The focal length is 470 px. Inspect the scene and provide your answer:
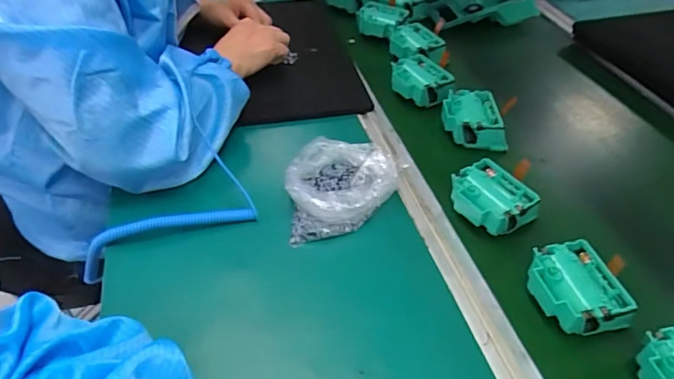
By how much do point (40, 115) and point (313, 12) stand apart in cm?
54.7

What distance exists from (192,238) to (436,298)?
239 millimetres

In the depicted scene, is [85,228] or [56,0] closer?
[56,0]

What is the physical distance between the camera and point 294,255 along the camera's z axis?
460 mm

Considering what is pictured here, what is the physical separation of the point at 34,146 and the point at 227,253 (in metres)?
0.236

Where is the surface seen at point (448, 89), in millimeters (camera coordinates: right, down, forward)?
(150, -135, 638)

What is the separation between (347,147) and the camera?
1.783ft

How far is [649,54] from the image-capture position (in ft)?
2.805

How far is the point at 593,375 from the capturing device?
395 mm

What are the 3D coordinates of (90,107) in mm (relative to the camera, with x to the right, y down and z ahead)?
(-216, -72, 415)

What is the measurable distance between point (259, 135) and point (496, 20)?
0.542 m

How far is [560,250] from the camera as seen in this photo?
430 mm

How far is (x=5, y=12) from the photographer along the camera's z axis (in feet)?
1.293

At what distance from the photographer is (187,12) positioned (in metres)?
0.694

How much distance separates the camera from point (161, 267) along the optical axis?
0.442 metres

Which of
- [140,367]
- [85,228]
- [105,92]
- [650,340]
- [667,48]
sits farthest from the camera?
[667,48]

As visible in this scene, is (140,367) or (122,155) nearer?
(140,367)

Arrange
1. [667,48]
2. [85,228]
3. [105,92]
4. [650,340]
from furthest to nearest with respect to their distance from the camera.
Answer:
[667,48]
[85,228]
[105,92]
[650,340]

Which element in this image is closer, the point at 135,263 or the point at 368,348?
the point at 368,348

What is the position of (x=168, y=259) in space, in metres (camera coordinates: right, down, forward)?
(-0.159, 0.067, 0.447)

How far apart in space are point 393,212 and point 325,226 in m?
0.078

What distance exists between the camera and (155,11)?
470 mm

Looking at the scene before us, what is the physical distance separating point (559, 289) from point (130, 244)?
39.2 cm
